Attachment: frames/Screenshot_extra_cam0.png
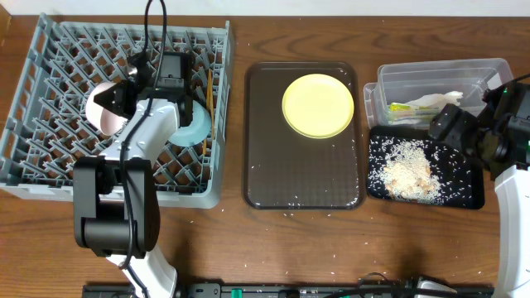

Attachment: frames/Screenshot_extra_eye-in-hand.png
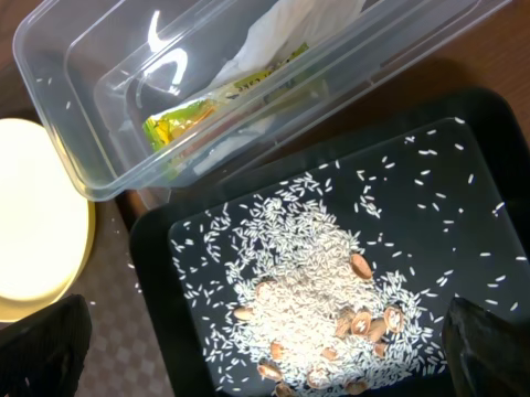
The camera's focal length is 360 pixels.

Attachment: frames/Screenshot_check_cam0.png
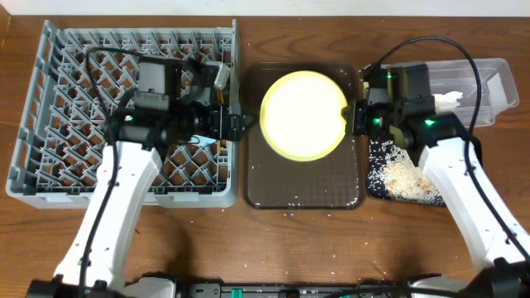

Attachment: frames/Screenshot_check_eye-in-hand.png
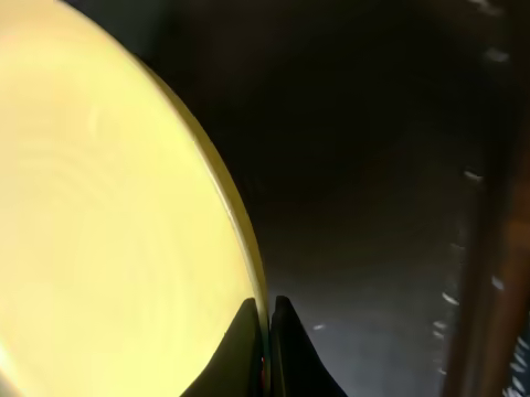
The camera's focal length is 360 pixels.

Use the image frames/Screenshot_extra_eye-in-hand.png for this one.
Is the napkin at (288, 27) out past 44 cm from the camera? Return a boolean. False
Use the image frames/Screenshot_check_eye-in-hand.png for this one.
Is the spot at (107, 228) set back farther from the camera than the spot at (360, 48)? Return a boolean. False
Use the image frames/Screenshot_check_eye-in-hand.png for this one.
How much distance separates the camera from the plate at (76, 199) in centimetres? Somewhere near 13.6 cm.
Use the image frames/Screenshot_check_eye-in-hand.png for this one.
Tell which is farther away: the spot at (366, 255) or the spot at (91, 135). The spot at (366, 255) is more distant.
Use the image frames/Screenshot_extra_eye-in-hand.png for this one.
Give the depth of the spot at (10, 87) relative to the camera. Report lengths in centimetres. Estimated at 35.0 cm.
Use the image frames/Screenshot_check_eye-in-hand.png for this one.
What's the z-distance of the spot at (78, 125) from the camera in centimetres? That's 12.4 cm.
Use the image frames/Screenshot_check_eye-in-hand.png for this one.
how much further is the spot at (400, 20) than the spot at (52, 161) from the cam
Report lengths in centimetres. Close to 12.8 cm.
